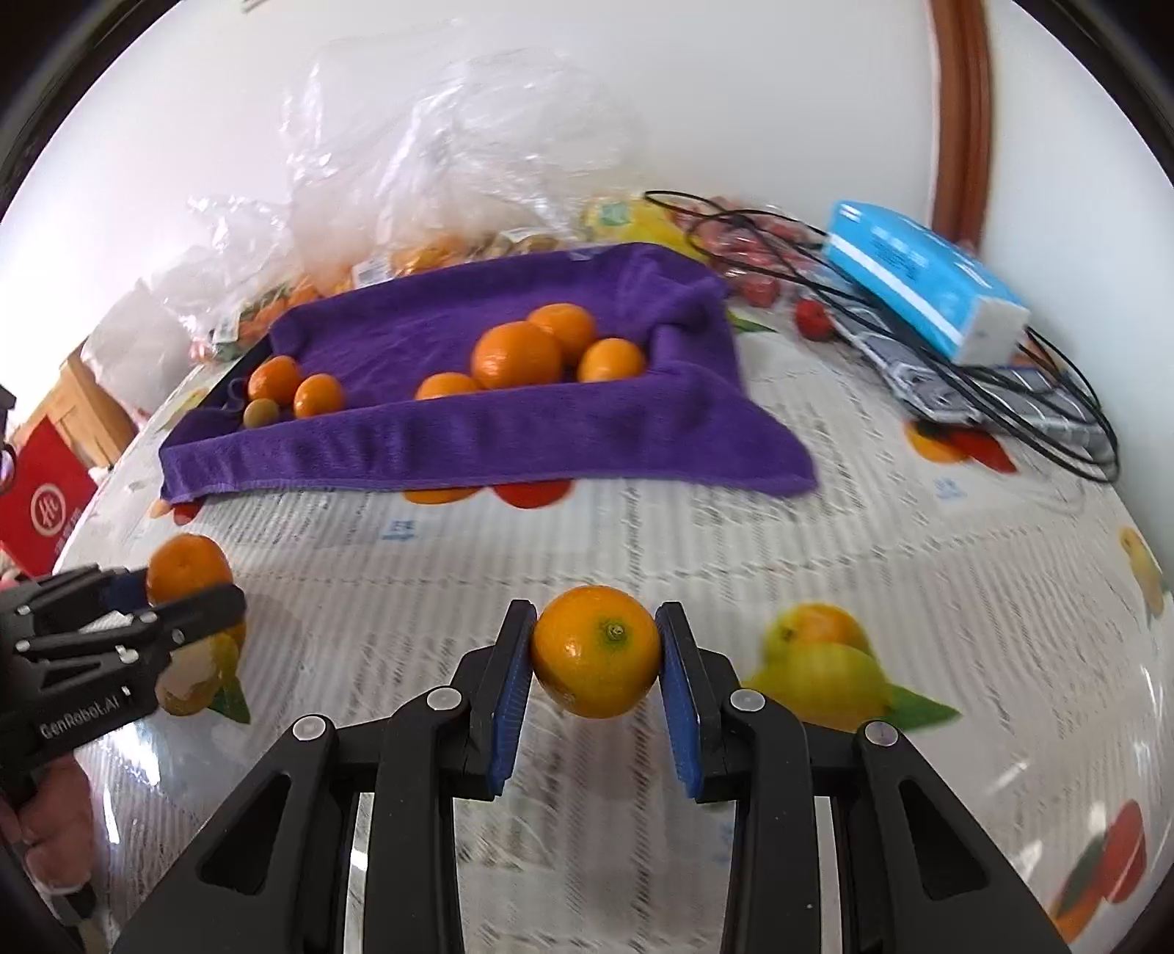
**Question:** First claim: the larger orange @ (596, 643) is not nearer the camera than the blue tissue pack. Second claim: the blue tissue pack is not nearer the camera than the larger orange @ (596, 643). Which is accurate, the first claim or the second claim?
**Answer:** The second claim

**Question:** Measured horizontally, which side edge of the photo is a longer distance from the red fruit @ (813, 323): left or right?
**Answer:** Left

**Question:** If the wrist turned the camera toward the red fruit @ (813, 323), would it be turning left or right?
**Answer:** Right

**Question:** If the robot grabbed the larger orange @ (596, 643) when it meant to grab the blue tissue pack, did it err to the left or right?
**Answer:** Left

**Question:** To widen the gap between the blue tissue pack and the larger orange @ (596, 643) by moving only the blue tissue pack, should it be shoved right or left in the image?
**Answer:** Right

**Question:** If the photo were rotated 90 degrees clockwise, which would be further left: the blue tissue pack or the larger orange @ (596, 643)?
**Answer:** The larger orange

